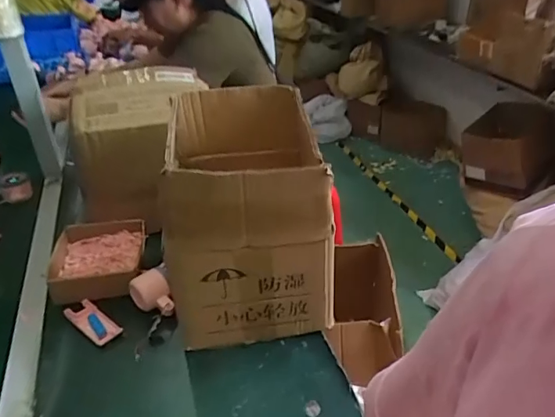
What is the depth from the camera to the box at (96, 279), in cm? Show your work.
Edge pixels: (50, 262), (139, 262)
True size parallel to the image plane: about 15.7 cm
Size in pixels = 139 - 50 = 89 px
Focal length: about 470 px
Distance from the camera = focal length * true size / size in pixels = 470 * 15.7 / 89 = 82.9 cm
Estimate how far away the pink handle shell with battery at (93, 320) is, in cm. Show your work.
Edge pixels: (68, 307), (108, 342)
True size parallel to the image plane: about 8.3 cm
Size in pixels = sqrt((108 - 68)^2 + (342 - 307)^2) = 53 px
Distance from the camera = focal length * true size / size in pixels = 470 * 8.3 / 53 = 73.6 cm
